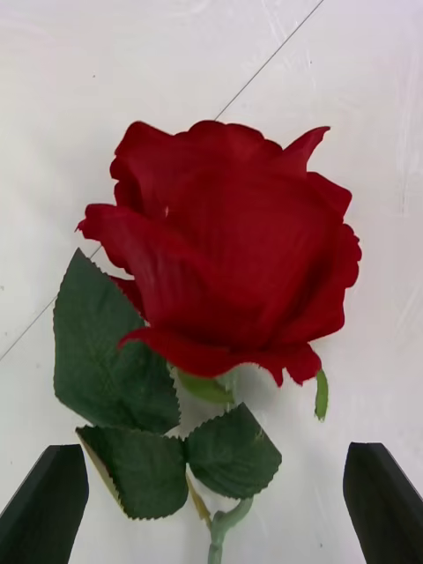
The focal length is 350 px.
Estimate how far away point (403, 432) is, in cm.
13.8
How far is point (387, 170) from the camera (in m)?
0.131
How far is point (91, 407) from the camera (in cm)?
11.5
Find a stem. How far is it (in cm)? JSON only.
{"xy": [220, 523], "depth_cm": 13.7}
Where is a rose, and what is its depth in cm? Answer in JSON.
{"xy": [218, 248], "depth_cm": 7.6}
